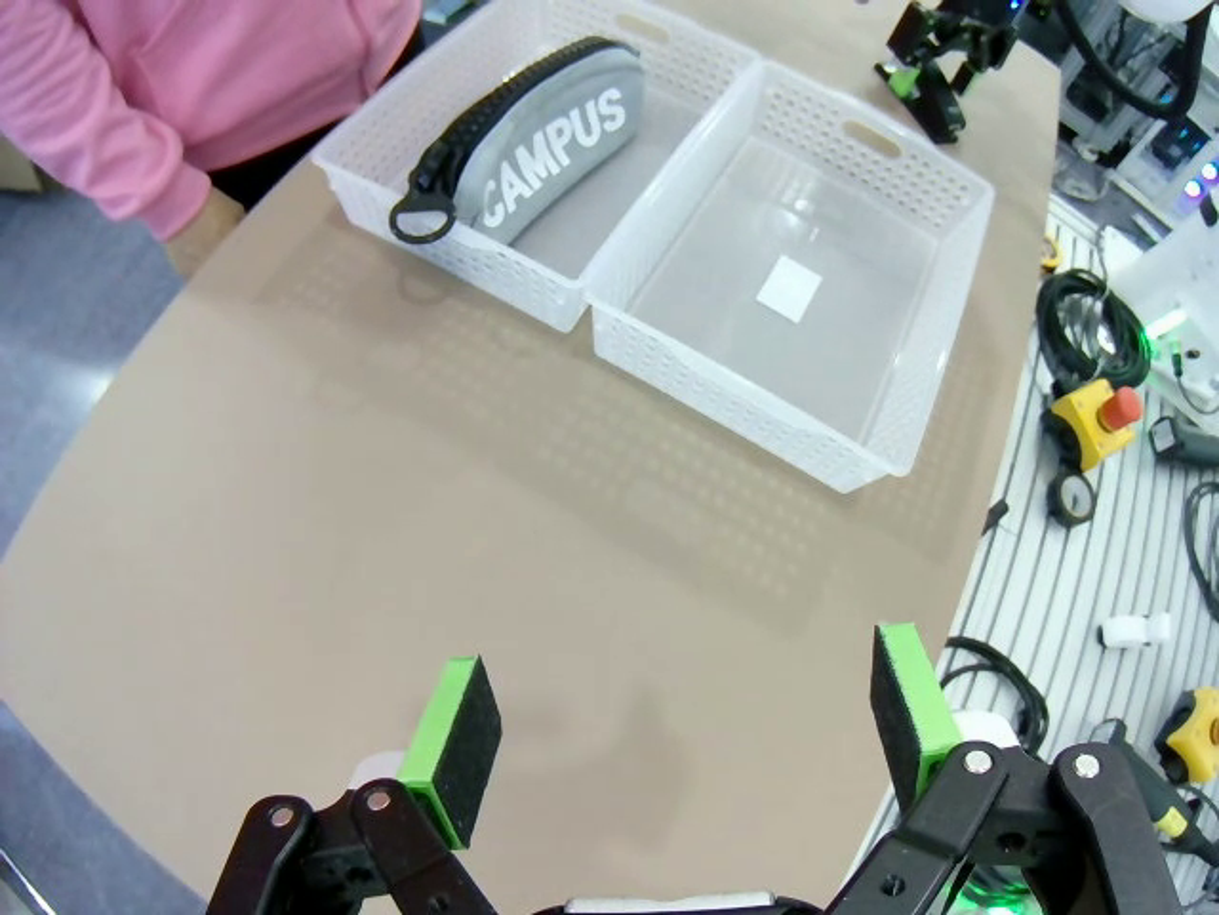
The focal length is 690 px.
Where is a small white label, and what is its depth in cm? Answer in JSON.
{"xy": [789, 288], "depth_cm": 48.9}
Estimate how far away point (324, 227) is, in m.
0.469
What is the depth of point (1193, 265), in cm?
57.6
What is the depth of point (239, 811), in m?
0.333
